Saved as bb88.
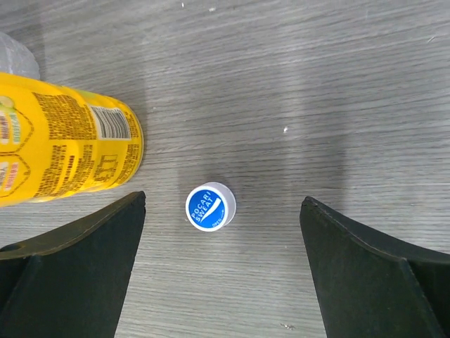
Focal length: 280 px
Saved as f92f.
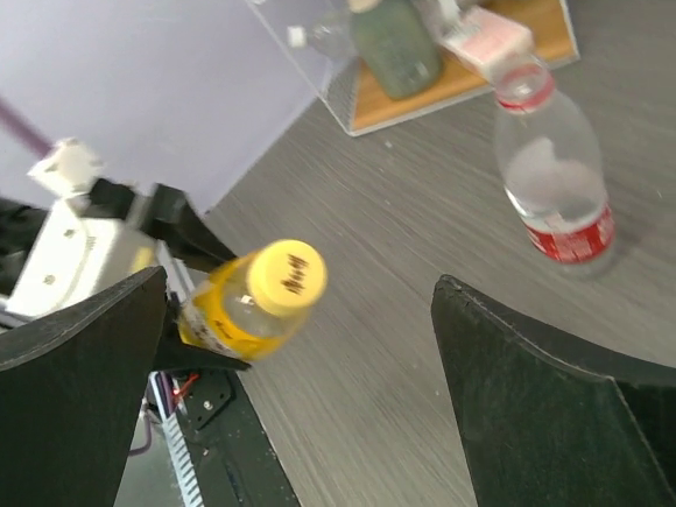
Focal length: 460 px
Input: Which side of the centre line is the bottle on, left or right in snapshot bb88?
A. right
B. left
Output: B. left
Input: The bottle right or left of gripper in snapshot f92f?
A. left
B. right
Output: B. right
